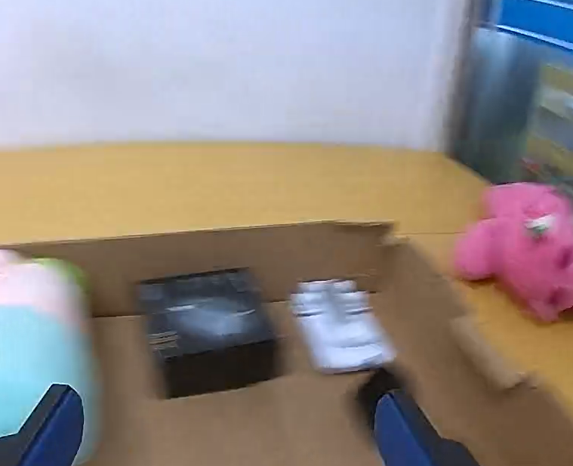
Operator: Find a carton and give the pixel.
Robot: [211, 331]
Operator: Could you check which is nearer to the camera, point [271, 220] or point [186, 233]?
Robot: Point [186, 233]
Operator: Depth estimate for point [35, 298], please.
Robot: 0.278 metres
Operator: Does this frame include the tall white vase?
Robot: No
